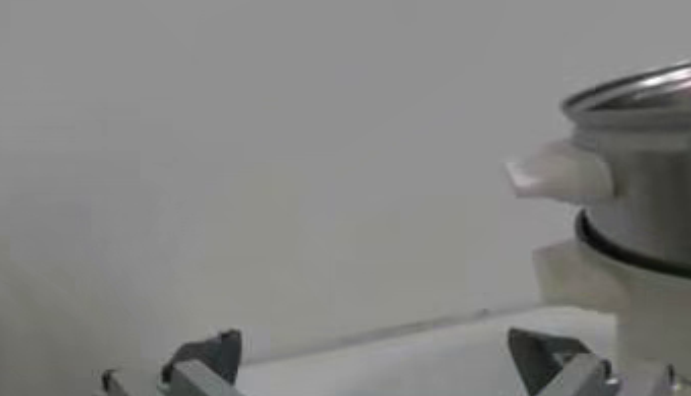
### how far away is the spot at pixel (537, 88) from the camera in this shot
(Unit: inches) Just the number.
25.2

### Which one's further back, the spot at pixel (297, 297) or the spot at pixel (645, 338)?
spot at pixel (297, 297)

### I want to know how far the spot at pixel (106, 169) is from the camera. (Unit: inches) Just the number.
26.6

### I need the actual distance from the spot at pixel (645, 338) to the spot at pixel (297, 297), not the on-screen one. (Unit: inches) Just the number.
16.0

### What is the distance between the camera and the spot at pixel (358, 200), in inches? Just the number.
26.3

